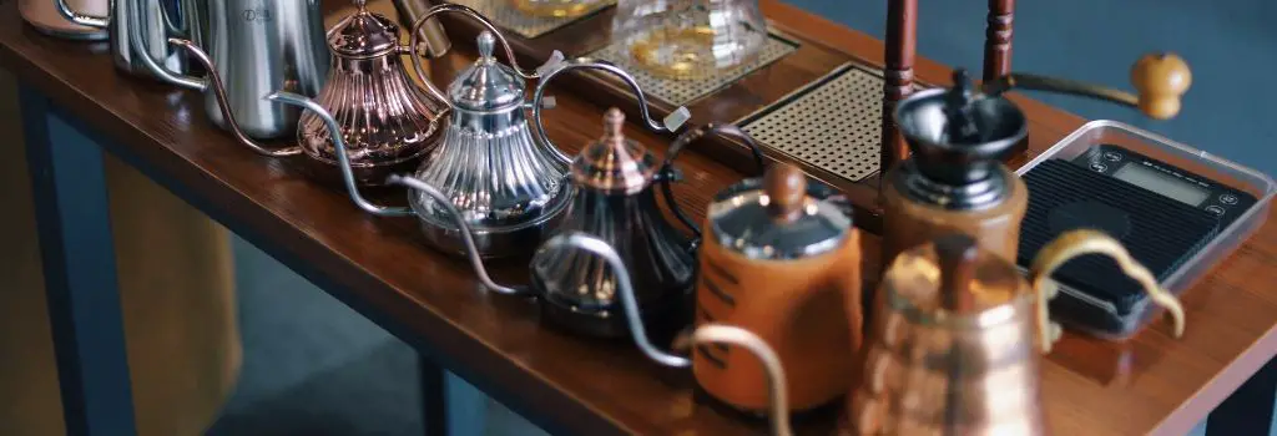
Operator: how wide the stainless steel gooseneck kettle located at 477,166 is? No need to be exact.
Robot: About 21cm.
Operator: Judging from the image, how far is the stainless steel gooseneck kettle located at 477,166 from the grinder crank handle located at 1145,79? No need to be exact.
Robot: About 46cm, straight-line.
